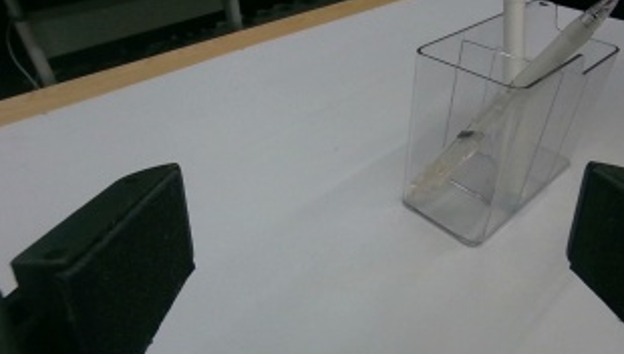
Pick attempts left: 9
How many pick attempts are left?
There are 9 pick attempts left.

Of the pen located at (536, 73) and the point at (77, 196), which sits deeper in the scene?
point at (77, 196)

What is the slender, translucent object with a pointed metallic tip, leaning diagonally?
Pen

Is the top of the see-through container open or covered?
Open

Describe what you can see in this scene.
A clear plastic holder stands on a white tabletop with a slanted pen and a white stick-like object inside it. Two dark gripper fingers reach in from the left and right sides. A light wooden edge runs along the far side of the table, with a dark area beyond it.

